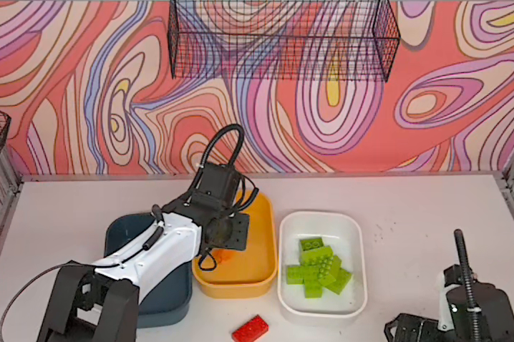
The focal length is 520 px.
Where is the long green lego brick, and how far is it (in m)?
(295, 275), 1.047 m
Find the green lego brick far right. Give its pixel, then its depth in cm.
(339, 278), 101.8 cm
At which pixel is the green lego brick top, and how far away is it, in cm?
(323, 257), 106.3 cm
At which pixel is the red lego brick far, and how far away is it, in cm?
(248, 333), 96.9 cm
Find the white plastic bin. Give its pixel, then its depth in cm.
(340, 229), 108.9 cm
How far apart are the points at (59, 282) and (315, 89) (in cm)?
75.4
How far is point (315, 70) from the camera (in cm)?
109.9
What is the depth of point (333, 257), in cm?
105.8
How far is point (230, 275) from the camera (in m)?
1.011
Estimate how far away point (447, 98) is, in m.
1.144
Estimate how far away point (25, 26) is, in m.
1.003
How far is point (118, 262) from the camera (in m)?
0.607
